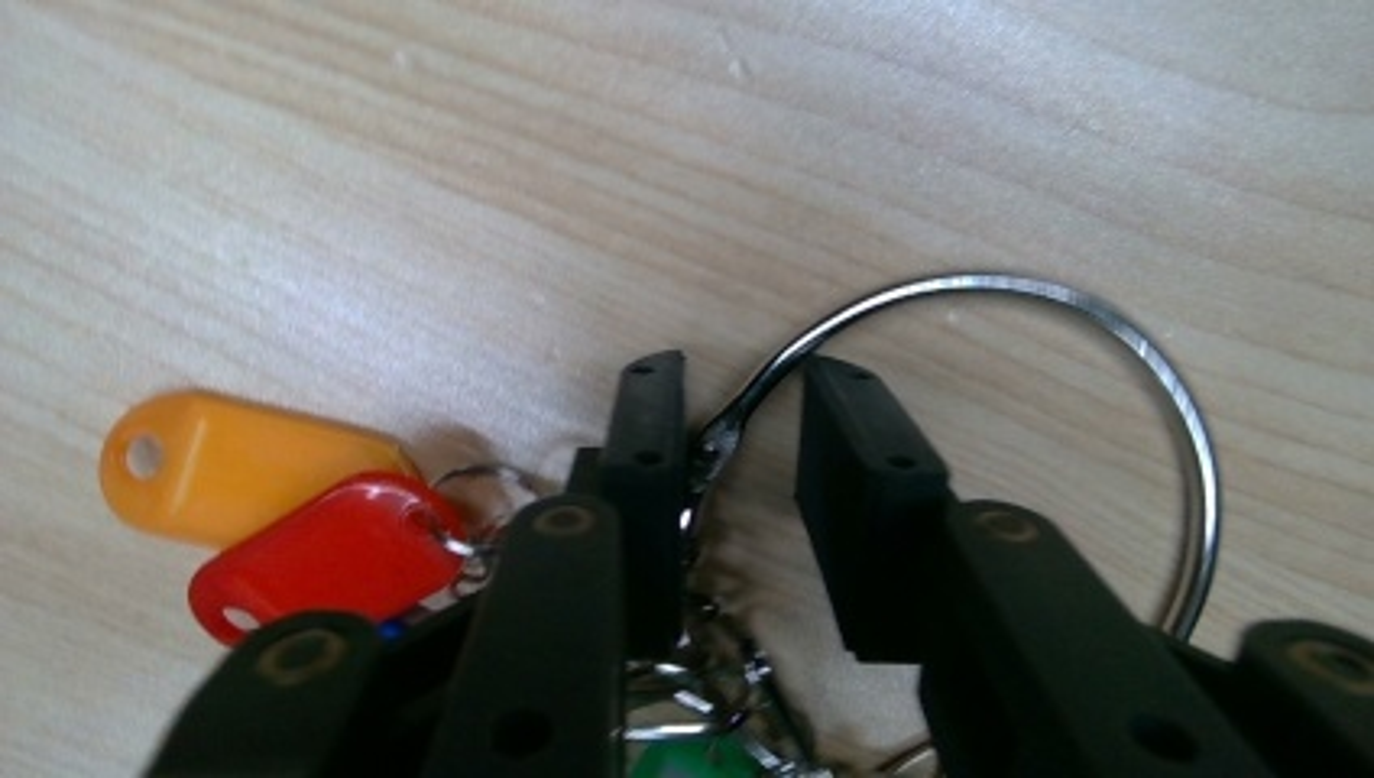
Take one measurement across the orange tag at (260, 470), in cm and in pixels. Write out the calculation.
Actual size ≈ 1.9 cm
Opposite edges: (245, 536), (274, 410)
Size in the image = sqrt((274 - 245)^2 + (536 - 410)^2) = 129 px
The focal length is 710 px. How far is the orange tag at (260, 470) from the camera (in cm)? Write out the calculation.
Distance from the camera = focal length * actual size / size in the image = 710 * 1.9 / 129 = 10.5 cm
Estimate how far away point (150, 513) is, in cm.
10.6
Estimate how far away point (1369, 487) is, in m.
0.111
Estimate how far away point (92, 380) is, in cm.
10.9
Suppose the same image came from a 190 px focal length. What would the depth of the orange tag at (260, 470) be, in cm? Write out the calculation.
Distance from the camera = focal length * actual size / size in the image = 190 * 1.9 / 129 = 2.8 cm
